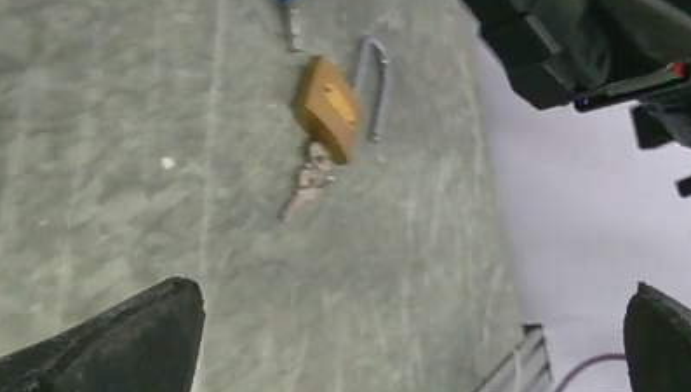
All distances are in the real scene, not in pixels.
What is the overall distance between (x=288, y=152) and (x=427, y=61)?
0.254m

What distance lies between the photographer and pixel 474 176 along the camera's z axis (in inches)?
28.87

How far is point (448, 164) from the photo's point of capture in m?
0.675

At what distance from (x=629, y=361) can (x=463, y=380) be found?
0.516 m

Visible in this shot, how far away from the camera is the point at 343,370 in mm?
473

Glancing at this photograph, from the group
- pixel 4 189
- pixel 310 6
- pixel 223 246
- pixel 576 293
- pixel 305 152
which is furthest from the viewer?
pixel 576 293

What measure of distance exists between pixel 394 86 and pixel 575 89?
342mm

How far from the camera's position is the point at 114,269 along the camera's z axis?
0.330m

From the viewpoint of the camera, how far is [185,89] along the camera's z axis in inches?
15.19

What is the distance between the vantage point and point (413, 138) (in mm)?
617

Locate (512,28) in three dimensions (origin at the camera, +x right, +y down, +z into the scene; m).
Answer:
(0.050, -0.049, 0.218)

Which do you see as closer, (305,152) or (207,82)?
(207,82)

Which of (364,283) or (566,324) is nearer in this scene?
(364,283)

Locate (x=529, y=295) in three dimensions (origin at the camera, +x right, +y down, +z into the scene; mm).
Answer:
(214, 114, 848)

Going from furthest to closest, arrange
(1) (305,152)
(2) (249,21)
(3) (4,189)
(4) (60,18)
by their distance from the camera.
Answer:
(1) (305,152) > (2) (249,21) > (4) (60,18) > (3) (4,189)

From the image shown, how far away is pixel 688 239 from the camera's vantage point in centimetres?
75.3

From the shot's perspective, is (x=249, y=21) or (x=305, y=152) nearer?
(x=249, y=21)

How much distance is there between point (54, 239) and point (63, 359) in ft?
0.714

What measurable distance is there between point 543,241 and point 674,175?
160 mm

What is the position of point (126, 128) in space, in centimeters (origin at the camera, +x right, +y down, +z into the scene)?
(-9.6, -3.0, 34.9)

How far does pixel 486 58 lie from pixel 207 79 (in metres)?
0.471

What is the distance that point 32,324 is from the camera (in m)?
0.294

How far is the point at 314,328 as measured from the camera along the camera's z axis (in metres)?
0.452
